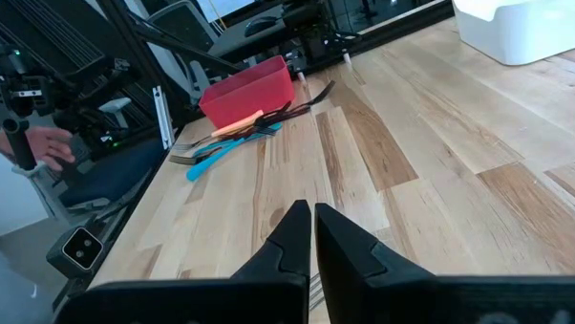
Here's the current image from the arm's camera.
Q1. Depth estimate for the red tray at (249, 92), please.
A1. 23.0 inches

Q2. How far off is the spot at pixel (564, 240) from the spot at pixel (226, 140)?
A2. 19.3 inches

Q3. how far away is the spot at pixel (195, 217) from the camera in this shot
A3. 16.1 inches

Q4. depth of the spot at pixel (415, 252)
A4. 9.6 inches

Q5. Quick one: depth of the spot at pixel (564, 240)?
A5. 8.1 inches

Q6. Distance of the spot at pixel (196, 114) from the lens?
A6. 29.8 inches

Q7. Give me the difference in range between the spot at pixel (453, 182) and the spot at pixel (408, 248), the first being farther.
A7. 1.5 inches

